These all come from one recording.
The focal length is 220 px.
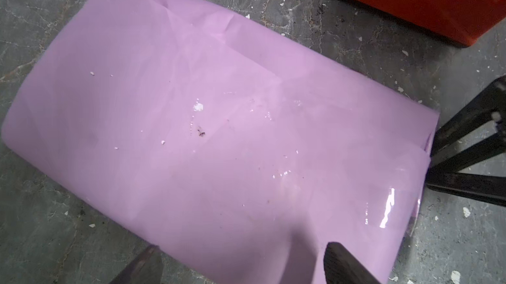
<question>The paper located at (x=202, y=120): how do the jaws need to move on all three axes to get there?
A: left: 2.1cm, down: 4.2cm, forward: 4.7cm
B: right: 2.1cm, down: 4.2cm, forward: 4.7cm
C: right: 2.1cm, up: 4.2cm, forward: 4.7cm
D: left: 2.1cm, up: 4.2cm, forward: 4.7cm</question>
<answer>D</answer>
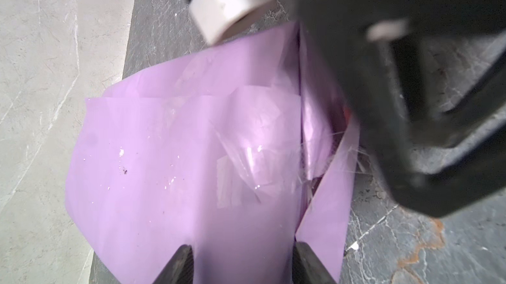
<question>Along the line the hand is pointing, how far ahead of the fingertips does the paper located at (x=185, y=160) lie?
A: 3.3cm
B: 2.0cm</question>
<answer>A</answer>
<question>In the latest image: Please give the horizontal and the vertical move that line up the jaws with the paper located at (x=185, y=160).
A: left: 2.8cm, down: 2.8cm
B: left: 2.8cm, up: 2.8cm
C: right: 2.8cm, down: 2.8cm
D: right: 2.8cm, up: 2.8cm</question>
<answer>B</answer>
